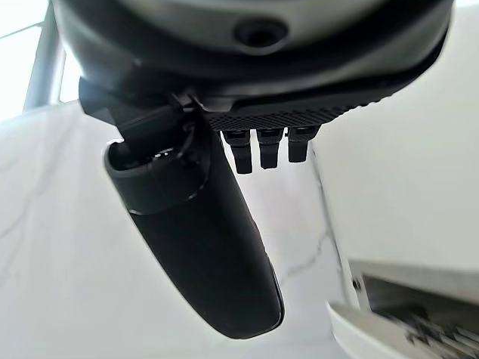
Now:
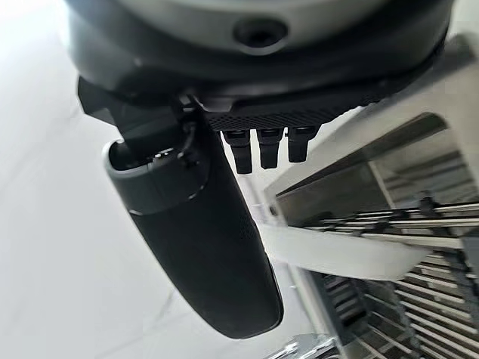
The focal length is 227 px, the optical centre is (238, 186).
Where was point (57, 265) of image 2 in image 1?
[157, 270]
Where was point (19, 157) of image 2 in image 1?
hidden
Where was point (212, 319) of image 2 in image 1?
on the gripper
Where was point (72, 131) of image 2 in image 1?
hidden
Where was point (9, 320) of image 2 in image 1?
[115, 302]
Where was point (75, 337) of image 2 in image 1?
[154, 335]
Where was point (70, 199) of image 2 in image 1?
hidden
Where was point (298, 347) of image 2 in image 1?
out of view
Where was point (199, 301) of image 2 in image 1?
on the gripper
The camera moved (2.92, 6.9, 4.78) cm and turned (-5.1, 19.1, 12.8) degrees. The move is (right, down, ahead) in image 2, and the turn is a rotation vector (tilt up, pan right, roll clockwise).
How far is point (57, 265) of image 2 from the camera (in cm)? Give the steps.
Same point in image 1: (157, 270)
Lens distortion: small
Corrected for the turn = (157, 270) rotated by (5.1, -19.1, -12.8) degrees = (86, 288)
Disparity in x = 86 - 57 = 29 px
Pixels from centre = 86 - 238 = -152 px
Depth = (focal length * move right - pixels from centre * move ahead) / disparity = (227 * 2.92 - (-152) * 4.78) / 29 = (662.84 - (-726.56)) / 29 = 1389.4 / 29 = 47.9 cm
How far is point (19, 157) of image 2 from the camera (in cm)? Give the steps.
Same point in image 1: hidden, so can't triangulate
Depth ≈ 51.3 cm
